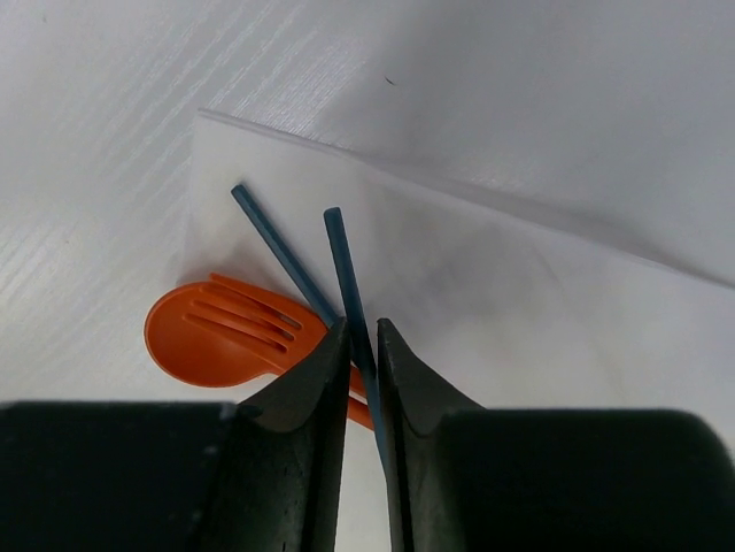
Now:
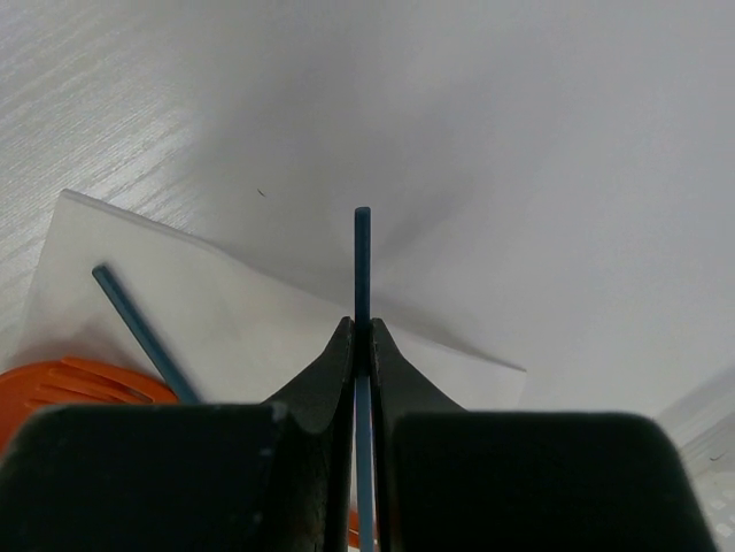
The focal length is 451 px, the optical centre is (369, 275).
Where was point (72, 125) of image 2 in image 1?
[197, 37]
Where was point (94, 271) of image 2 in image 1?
[233, 191]
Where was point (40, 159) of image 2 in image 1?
[176, 79]
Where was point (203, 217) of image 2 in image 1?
[330, 120]
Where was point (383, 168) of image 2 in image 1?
[540, 22]
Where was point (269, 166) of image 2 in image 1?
[395, 45]
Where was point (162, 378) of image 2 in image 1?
[307, 303]
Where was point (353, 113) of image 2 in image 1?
out of view
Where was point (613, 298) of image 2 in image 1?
out of view
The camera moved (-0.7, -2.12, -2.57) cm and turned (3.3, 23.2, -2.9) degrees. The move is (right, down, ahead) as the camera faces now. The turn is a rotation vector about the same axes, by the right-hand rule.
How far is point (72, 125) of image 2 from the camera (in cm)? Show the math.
Match in image 1: (197, 37)
Lens distortion: small
With the camera's turn undone = (197, 37) rotated by (-3.3, -23.2, 2.9) degrees = (-38, -8)
Parallax in y = -8 - 125 = -133 px
Pixels from centre = -8 - 275 = -283 px
Depth = (focal length * move down - pixels from centre * move ahead) / parallax = (451 * (-2.12) - (-283) * (-2.57)) / (-133) = (-956.12 - 727.31) / (-133) = -1683.43 / (-133) = 12.7 cm
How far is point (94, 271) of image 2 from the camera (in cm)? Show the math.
Match in image 1: (233, 191)
Lens distortion: small
With the camera's turn undone = (233, 191) rotated by (-3.3, -23.2, 2.9) degrees = (0, 187)
Parallax in x = 0 - 94 = -94 px
Pixels from centre = 0 - 369 = -369 px
Depth = (focal length * move right - pixels from centre * move ahead) / parallax = (451 * (-0.7) - (-369) * (-2.57)) / (-94) = (-315.7 - 948.33) / (-94) = -1264.03 / (-94) = 13.4 cm
